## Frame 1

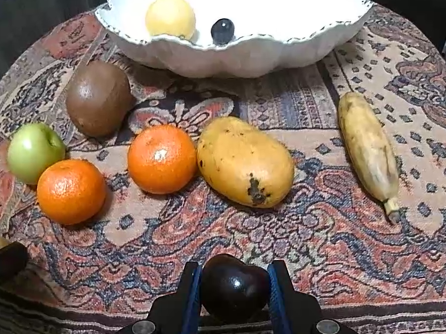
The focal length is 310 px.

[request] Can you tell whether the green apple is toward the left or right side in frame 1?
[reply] Left.
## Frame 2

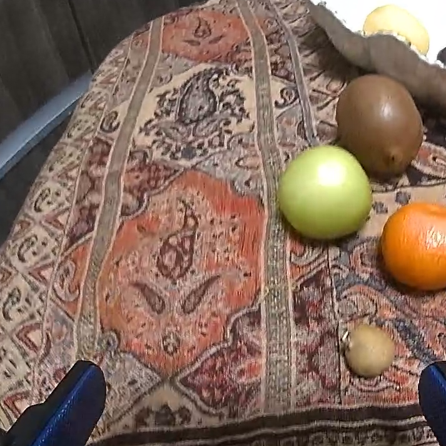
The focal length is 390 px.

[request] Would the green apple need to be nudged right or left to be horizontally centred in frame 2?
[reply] Left.
